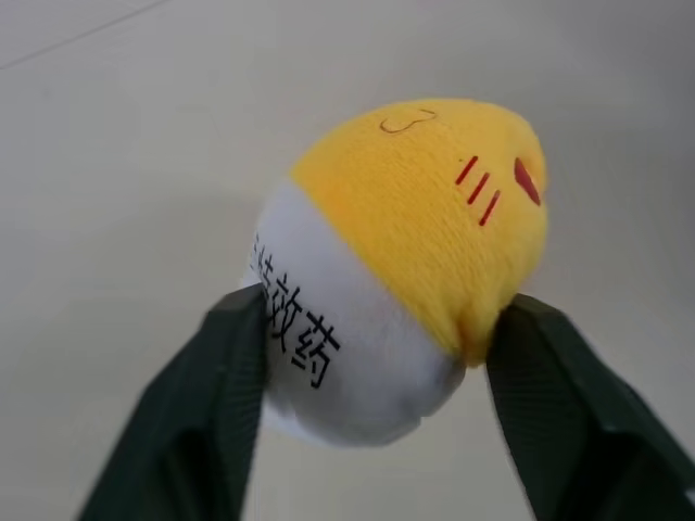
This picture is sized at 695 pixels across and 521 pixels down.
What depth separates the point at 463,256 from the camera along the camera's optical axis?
78mm

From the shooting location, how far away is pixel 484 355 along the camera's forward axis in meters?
0.087

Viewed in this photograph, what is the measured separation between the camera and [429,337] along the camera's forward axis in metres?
0.078

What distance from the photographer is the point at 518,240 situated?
0.082m

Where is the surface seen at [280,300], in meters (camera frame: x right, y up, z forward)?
(-0.014, -0.008, 0.089)

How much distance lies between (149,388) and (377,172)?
0.056 m

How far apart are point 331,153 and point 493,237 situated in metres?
0.037

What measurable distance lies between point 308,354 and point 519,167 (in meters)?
0.058

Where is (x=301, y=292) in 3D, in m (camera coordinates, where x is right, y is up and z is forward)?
(-0.009, -0.006, 0.086)

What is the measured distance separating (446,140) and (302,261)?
0.038 metres

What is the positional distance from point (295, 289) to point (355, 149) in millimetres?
32

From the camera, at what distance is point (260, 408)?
8.5 cm

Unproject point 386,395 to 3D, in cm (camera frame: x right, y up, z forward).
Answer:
(0.7, -2.5, 8.1)

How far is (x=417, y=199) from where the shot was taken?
0.265ft

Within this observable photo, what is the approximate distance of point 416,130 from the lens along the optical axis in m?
0.089

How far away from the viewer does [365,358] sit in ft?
0.265

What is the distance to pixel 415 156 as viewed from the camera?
3.34 inches

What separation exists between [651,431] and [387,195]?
5.7cm
